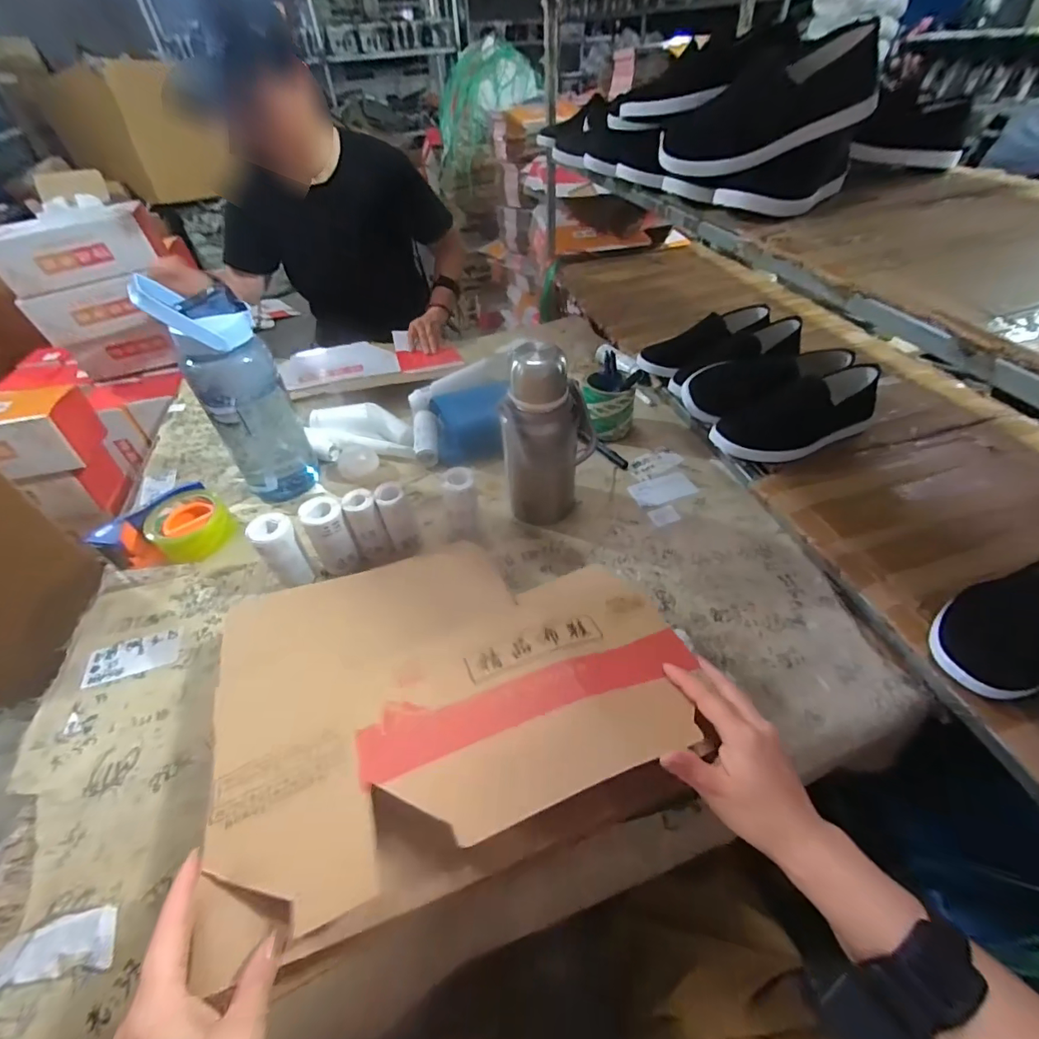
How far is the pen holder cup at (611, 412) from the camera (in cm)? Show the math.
Opposite edges: (602, 373), (602, 441)
True size: about 11.5 cm
Size in the image = 441 - 373 = 68 px
Focal length: about 470 px
Distance from the camera = focal length * true size / size in the image = 470 * 11.5 / 68 = 79.5 cm
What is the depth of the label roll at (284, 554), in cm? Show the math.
Opposite edges: (261, 514), (297, 586)
True size: about 10.1 cm
Size in the image = sqrt((297 - 261)^2 + (586 - 514)^2) = 80 px
Distance from the camera = focal length * true size / size in the image = 470 * 10.1 / 80 = 59.3 cm
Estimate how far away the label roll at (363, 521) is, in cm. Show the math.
Opposite edges: (353, 490), (380, 563)
True size: about 10.1 cm
Size in the image = sqrt((380 - 353)^2 + (563 - 490)^2) = 78 px
Distance from the camera = focal length * true size / size in the image = 470 * 10.1 / 78 = 60.9 cm
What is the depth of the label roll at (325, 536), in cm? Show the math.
Opposite edges: (313, 497), (343, 575)
True size: about 10.7 cm
Size in the image = sqrt((343 - 313)^2 + (575 - 497)^2) = 84 px
Distance from the camera = focal length * true size / size in the image = 470 * 10.7 / 84 = 59.9 cm
